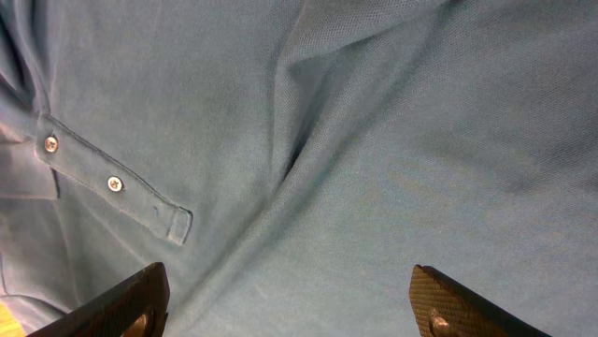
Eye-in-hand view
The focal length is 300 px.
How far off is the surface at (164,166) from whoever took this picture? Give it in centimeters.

22.5 centimeters

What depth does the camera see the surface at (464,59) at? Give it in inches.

6.0 inches

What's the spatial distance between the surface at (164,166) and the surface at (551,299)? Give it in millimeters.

266 millimeters

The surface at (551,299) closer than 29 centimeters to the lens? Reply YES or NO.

YES

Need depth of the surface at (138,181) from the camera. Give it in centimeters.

23.6 centimeters

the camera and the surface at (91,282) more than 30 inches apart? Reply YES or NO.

NO

